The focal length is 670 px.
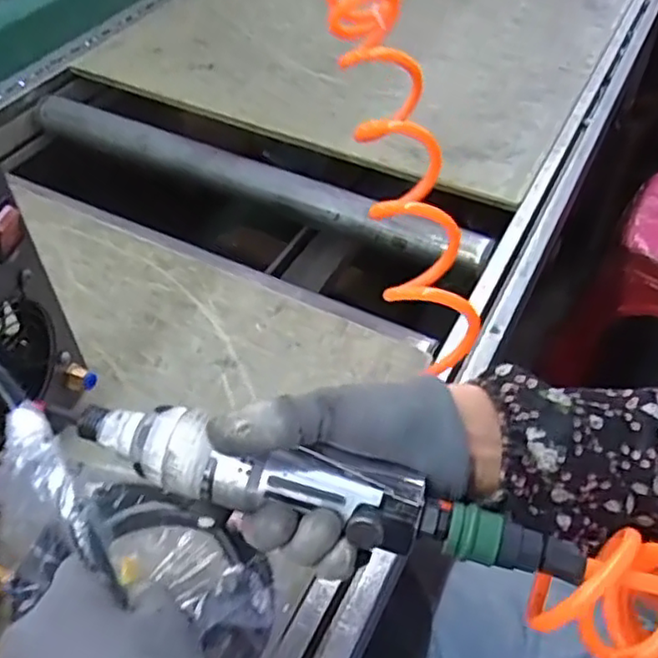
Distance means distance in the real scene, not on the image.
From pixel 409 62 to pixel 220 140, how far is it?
0.35 meters

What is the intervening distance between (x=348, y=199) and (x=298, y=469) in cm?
43.0

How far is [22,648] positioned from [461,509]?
0.20 metres

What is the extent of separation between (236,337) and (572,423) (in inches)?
12.02

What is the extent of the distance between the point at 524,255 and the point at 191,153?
15.42 inches

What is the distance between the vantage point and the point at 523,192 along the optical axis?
695 mm

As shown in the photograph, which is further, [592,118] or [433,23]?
[433,23]

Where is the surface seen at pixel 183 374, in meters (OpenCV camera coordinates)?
(-0.117, 0.037, 0.537)

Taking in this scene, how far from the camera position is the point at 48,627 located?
26.9 centimetres

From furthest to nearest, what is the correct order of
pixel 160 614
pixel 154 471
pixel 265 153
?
pixel 265 153
pixel 154 471
pixel 160 614

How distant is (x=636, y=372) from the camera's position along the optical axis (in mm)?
1901

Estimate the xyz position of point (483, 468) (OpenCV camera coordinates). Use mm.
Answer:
(78, 70, 338)

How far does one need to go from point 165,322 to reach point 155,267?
0.07m

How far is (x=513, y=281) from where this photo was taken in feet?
1.95

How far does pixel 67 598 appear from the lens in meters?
0.28

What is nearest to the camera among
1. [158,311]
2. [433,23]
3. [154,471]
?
[154,471]

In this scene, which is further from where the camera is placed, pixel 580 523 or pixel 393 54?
pixel 393 54

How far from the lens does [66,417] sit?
1.154 ft

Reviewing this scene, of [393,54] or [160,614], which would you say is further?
[393,54]

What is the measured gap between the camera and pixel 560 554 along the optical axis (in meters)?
0.31

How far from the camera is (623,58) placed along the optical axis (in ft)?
2.96

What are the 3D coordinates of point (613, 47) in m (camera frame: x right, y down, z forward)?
(0.387, -0.384, 0.911)

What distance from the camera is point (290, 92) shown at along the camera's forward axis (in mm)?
804
